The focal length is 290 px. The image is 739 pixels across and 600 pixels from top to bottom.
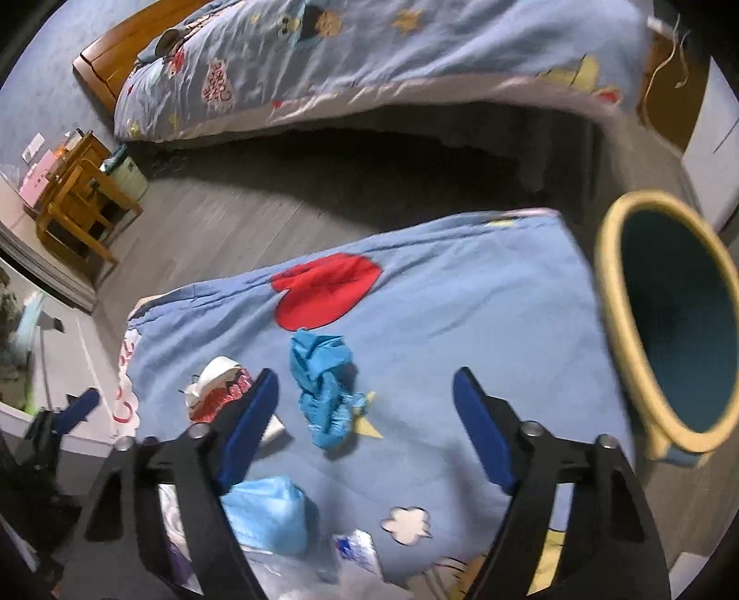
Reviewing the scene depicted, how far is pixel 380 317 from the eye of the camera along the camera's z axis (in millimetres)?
212

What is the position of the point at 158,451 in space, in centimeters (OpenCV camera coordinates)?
(-6.3, 4.5, 6.1)

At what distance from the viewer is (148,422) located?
0.216m

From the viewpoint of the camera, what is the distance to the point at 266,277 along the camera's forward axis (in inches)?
9.42

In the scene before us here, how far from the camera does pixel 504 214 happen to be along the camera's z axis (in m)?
0.222

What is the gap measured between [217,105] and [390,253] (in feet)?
2.248

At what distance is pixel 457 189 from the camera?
0.550 m

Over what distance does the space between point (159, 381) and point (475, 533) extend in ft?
1.034

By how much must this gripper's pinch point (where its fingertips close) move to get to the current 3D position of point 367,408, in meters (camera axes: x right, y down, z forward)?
(0.000, 0.037, 0.059)

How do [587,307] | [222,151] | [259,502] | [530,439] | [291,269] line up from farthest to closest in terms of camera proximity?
[222,151]
[291,269]
[587,307]
[259,502]
[530,439]

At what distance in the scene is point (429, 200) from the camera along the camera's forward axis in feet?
1.816

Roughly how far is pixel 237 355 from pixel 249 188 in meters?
0.666

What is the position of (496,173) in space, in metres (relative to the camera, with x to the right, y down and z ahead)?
(0.294, -0.291, 0.545)

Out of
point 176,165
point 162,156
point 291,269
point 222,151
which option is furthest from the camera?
point 162,156

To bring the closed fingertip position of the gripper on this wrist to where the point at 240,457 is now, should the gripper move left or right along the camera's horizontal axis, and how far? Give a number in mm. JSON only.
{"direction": "left", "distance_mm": 39}

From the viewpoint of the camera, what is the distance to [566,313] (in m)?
0.173

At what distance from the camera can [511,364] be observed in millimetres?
174

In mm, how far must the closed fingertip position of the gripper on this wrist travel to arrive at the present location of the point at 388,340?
77

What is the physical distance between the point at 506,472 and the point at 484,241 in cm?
18.9

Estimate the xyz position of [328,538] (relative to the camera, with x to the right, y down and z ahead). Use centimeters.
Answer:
(-2.7, 17.0, 15.1)

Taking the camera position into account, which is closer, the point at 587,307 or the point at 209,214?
the point at 587,307

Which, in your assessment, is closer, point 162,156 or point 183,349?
point 183,349

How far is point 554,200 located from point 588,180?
7.7cm

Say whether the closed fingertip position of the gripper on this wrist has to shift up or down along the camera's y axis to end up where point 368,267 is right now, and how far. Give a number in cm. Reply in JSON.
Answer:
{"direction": "up", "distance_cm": 6.5}

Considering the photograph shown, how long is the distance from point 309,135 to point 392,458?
0.883 metres

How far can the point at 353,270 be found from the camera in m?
0.224

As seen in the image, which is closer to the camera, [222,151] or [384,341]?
[384,341]
